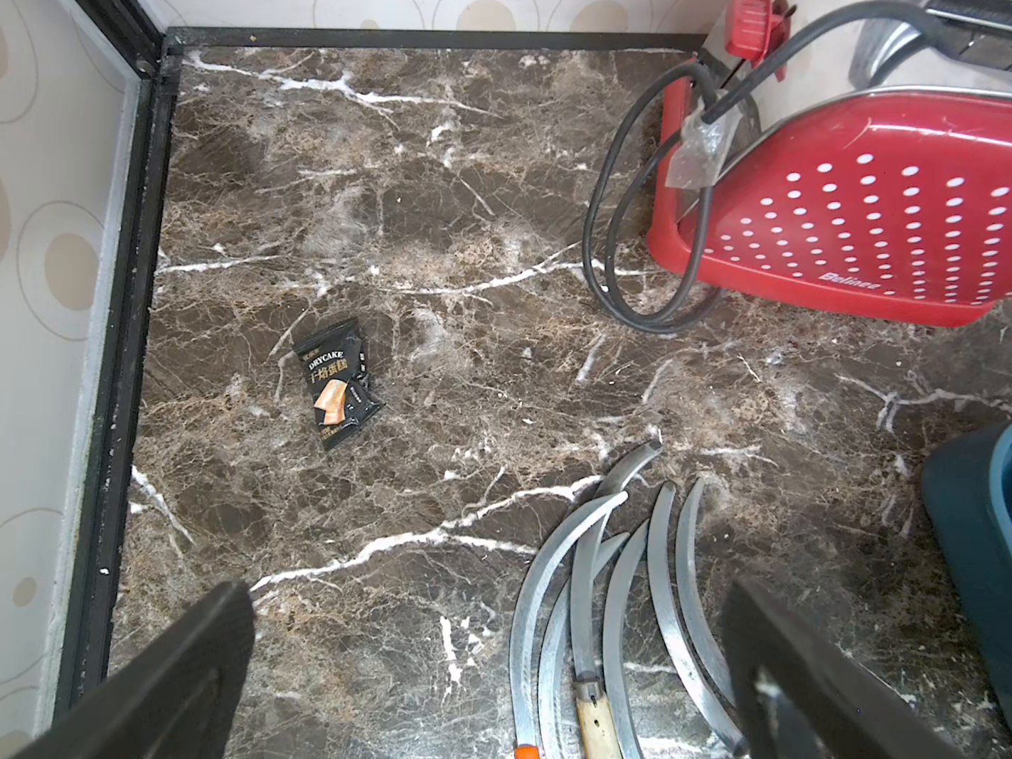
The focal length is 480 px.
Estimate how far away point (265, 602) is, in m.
0.330
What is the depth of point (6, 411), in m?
0.330
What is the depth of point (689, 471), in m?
0.366
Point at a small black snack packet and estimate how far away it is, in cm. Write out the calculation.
Pixel: (331, 353)
Opposite edges: (323, 329), (355, 432)
Span in the image = sqrt((355 - 323)**2 + (432 - 329)**2) = 108 px
True span ~ 7.7 cm
Depth = focal length * true span / span in the image = 480 * 7.7 / 108 = 34.2 cm
